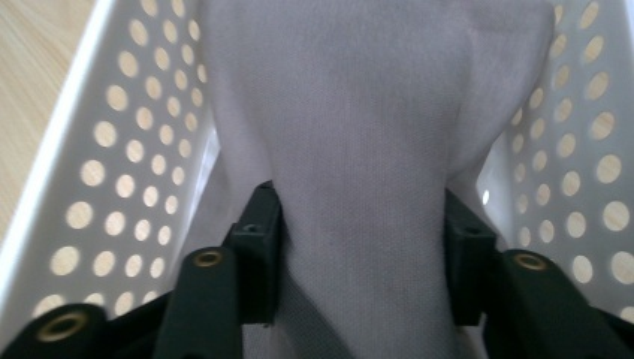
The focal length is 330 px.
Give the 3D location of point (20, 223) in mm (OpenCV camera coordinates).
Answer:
(-80, 12, 87)

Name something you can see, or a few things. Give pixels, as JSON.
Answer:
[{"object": "grey cloth", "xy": [359, 112]}]

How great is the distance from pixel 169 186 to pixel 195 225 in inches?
0.99

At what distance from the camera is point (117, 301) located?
120mm

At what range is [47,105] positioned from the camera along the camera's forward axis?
0.620 feet

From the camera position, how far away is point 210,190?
0.546 feet

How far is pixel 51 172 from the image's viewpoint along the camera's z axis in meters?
0.092

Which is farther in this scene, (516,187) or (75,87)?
(516,187)

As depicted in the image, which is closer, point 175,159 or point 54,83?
point 175,159

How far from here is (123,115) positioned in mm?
116

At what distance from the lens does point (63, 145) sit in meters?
0.094

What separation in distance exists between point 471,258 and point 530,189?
0.318ft

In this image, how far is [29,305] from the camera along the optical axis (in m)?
0.088

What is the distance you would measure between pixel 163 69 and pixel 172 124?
2.4 centimetres

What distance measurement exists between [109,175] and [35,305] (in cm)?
4.3

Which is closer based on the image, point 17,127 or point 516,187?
point 516,187

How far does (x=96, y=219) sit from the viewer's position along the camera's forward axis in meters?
0.108

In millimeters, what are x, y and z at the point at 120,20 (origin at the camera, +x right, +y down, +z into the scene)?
(-68, -55, 111)
